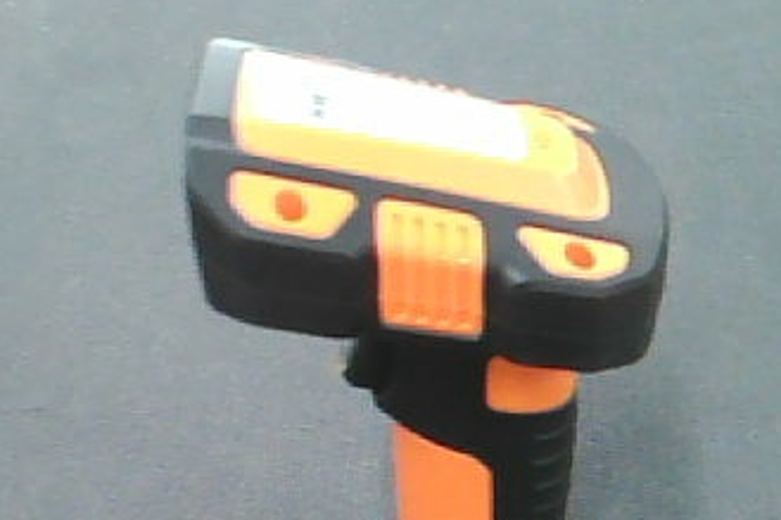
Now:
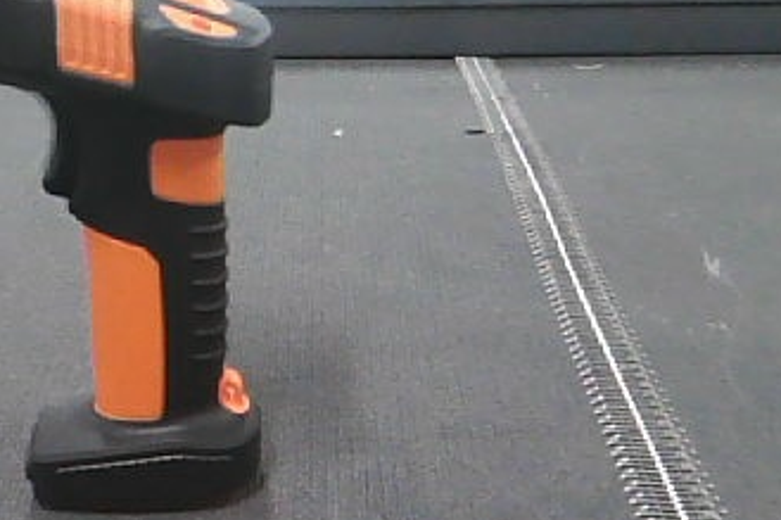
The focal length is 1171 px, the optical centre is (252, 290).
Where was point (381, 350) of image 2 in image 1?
[724, 405]
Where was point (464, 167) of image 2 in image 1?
out of view
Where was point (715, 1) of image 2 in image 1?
out of view
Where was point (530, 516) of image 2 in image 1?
out of view
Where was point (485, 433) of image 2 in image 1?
out of view
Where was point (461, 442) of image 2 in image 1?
out of view
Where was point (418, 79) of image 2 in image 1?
out of view
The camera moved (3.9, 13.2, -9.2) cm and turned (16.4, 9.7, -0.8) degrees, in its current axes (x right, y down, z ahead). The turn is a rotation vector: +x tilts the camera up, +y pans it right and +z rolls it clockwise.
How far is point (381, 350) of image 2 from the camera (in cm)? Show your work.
In image 1: (724, 405)
Lens distortion: small
Without the rotation = (724, 405) rotated by (-16.4, -9.7, 0.8) degrees = (526, 753)
Parallax in y = 753 - 350 = 403 px
Pixels from centre = 753 - 290 = 463 px
Depth = (focal length * move down - pixels from centre * move ahead) / parallax = (1171 * 13.2 - 463 * (-9.2)) / 403 = (15457.2 - (-4259.6)) / 403 = 19716.8 / 403 = 48.9 cm
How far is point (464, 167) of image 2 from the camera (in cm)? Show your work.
In image 1: out of view, so can't triangulate
Depth ~ 70.4 cm
